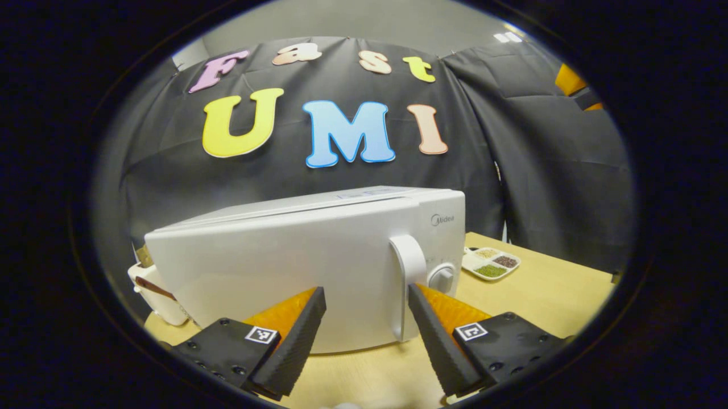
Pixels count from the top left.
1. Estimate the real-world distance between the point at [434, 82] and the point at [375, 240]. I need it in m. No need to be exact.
about 1.23 m
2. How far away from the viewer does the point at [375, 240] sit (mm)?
about 165 mm
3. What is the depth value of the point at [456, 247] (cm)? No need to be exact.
about 21 cm
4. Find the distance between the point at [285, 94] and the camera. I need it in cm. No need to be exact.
about 56 cm
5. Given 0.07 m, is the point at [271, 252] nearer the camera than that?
no
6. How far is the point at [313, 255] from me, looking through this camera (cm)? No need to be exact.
about 15 cm
